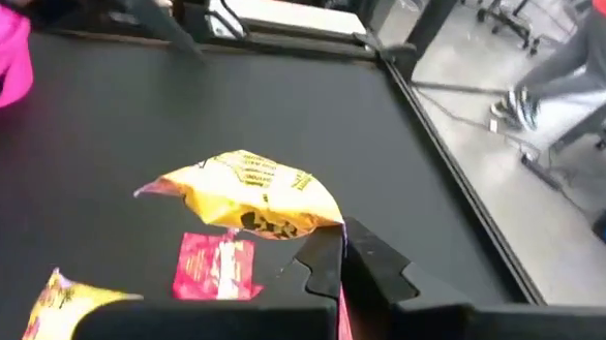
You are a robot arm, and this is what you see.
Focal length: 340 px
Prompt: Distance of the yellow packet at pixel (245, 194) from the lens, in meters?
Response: ~0.107 m

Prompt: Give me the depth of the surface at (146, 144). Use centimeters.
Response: ~40.1 cm

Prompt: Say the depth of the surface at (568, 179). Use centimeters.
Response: ~218.5 cm

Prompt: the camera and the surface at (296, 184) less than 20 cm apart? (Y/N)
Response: Y

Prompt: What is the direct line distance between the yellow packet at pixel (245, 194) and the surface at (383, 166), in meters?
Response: ~0.414 m

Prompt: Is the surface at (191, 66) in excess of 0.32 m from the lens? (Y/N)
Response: Y

